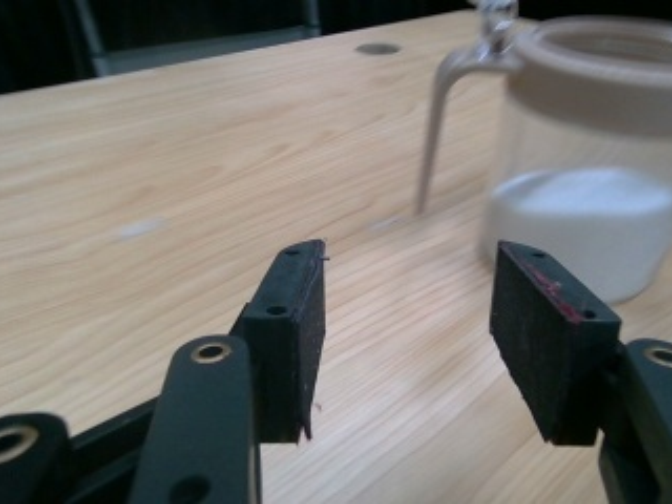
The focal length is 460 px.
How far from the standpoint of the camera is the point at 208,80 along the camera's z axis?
16.62 inches

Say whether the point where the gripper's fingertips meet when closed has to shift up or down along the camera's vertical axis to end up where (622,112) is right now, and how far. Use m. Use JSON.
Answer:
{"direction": "up", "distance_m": 0.050}

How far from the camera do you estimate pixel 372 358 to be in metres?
0.168

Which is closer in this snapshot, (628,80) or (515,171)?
(628,80)

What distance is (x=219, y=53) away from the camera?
5.261 ft

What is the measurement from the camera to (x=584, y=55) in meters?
0.178

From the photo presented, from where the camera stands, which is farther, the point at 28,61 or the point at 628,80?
the point at 28,61

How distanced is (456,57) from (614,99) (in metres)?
0.055

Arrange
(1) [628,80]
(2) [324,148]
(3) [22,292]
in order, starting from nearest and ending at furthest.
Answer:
(1) [628,80] → (3) [22,292] → (2) [324,148]

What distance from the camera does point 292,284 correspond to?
8.3 centimetres

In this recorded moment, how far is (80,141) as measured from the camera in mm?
326

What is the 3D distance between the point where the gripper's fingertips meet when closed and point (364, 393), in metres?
0.060

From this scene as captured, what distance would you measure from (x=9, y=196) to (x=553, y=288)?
298 millimetres

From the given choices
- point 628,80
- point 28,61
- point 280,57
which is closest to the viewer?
point 628,80

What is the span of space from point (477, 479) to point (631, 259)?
103mm

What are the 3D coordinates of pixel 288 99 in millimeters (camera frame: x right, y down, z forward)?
(-38, -126, 380)

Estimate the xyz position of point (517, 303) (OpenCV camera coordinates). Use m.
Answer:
(0.036, 0.010, 0.088)

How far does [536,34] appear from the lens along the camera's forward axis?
166mm

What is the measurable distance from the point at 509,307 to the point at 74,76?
1678mm

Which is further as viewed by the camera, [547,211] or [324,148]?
[324,148]

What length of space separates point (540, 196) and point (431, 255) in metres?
0.061

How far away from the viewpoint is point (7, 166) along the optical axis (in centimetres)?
30.0

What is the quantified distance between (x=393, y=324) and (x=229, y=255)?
0.087 metres

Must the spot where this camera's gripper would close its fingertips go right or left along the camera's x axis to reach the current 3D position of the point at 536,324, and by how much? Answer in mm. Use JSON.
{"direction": "right", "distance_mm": 19}

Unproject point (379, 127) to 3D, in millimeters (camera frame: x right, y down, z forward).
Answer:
(32, -91, 332)

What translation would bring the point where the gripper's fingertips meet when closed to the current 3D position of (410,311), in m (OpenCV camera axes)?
(0.014, 0.017, 0.072)

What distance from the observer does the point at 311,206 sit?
25.0cm
